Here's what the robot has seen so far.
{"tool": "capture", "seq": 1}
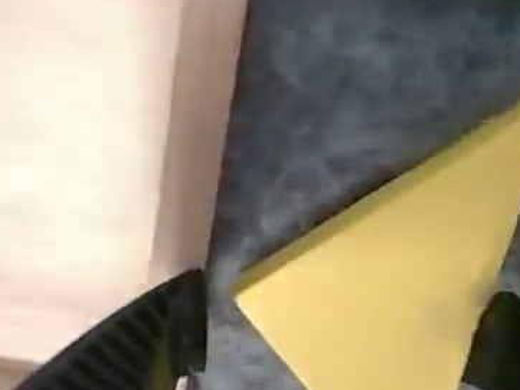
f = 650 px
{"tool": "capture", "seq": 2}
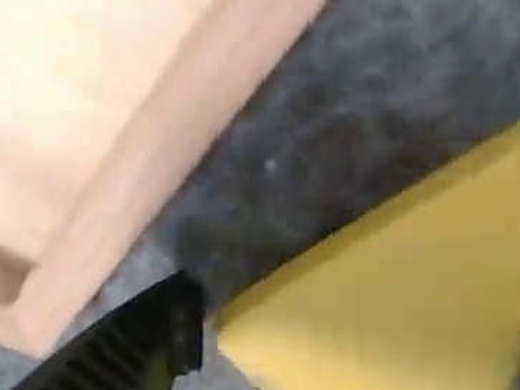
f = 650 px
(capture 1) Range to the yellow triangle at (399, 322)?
12.8 centimetres
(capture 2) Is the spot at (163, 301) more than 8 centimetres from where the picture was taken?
yes
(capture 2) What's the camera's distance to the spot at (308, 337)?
10.8 centimetres
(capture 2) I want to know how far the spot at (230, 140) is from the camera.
10.2 centimetres
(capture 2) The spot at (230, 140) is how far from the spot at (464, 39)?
3.7 centimetres
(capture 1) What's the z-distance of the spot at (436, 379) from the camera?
13.3 centimetres
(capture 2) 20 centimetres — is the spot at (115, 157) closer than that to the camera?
yes
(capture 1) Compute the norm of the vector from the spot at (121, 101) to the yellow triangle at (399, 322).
6.7 centimetres
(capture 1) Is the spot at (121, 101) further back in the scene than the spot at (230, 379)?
no
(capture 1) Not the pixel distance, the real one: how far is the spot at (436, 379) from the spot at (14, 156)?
9.4 centimetres
